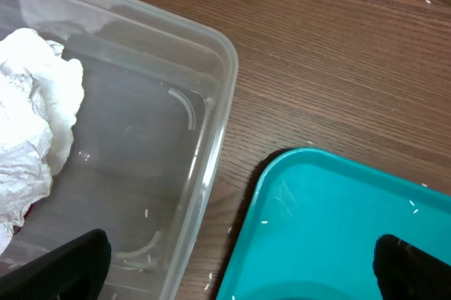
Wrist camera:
Query: Do you know how far the fingertips are from the white tissue located at column 25, row 82, in m? Just the number.
Result: 0.187
Query: Quick one: depth of the teal tray located at column 329, row 203, in m? Just the number.
Result: 0.261
Query: Give the horizontal offset in the image from the fingertips to the teal tray located at column 329, row 203. [m] Just the number. Positive means left.
Result: -0.081
